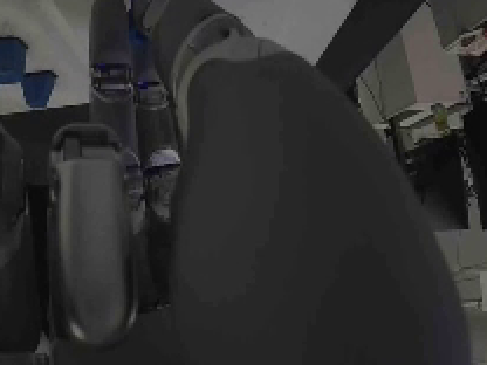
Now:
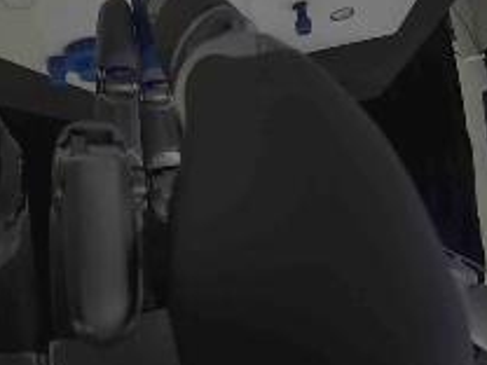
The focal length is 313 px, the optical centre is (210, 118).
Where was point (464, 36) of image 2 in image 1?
[370, 104]
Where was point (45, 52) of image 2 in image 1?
out of view
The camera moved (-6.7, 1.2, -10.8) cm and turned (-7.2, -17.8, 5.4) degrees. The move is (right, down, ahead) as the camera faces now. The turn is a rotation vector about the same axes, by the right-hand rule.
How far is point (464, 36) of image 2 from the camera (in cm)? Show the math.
Match in image 1: (370, 104)
Lens distortion: too large to triangulate
Depth by eye ≈ 123.8 cm
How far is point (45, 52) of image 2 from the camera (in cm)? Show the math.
Match in image 1: out of view, so can't triangulate
Depth by eye ≈ 26.1 cm
